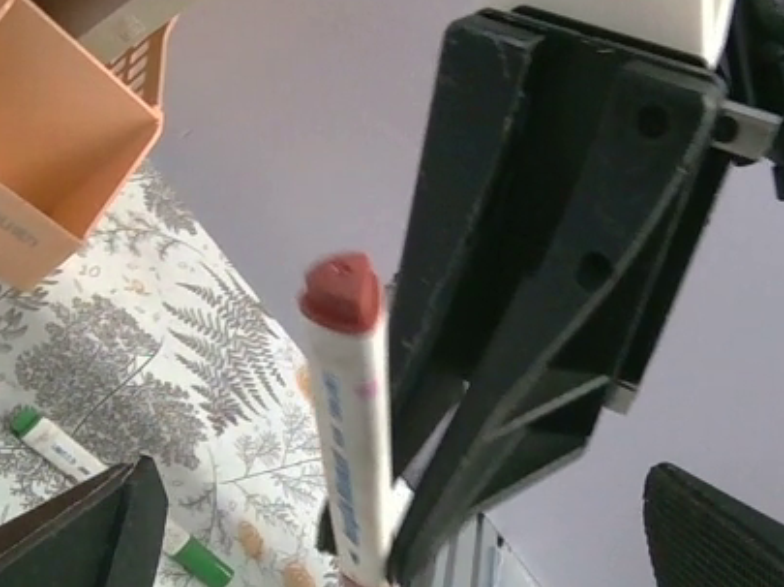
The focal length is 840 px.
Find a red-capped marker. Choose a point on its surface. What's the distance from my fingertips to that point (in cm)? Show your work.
Where the fingertips would meet: pixel (396, 472), depth ≈ 14.9 cm
Red-capped marker: pixel (345, 301), depth ≈ 12.1 cm
Ahead = object depth − fingertip depth = 12.1 − 14.9 = -2.8 cm
Right of the fingertips ≈ -0.7 cm
Down from the fingertips ≈ -2.8 cm
Total distance = √(ahead² + right² + down²) = √((-2.8)² + (-0.7)² + (-2.8)²) = 4.0 cm
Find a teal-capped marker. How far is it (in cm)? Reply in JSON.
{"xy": [37, 431], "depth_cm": 34.4}
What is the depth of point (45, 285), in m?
0.413
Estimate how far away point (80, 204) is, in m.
0.407
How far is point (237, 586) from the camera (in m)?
0.412
